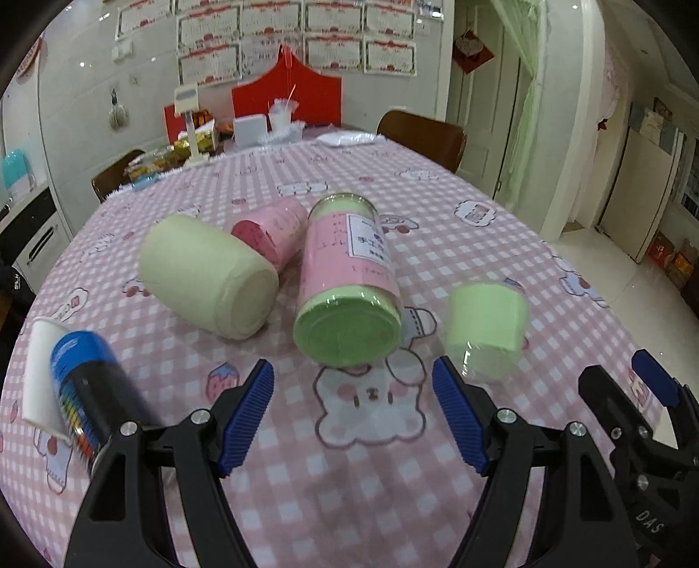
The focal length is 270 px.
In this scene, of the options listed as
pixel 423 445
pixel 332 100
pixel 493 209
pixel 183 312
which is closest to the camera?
pixel 423 445

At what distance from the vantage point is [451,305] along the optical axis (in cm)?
17.3

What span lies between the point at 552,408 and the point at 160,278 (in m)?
0.302

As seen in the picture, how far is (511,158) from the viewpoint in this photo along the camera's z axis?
160.3 cm

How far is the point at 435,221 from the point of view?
0.328 m

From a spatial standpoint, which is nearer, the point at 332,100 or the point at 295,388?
the point at 295,388

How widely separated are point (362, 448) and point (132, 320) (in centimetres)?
23.4

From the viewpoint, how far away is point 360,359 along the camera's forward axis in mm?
167

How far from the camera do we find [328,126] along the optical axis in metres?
0.825

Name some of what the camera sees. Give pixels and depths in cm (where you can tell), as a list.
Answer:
- blue-capped dark can (88, 385)
- pink cup (271, 232): 20.5 cm
- cream jar (210, 275): 14.9 cm
- pink-and-green jar (350, 289): 13.7 cm
- white cup (37, 372)

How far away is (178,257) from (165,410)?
4.25 inches

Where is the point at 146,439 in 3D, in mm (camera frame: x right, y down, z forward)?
(-68, 49, 60)

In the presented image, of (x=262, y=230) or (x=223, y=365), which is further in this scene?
(x=262, y=230)

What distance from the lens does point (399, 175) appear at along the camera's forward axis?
449 millimetres

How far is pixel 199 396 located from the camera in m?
0.154

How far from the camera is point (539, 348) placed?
0.608ft

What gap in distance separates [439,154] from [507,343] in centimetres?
68.3

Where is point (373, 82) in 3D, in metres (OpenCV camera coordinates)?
(0.102, -0.972, 0.974)
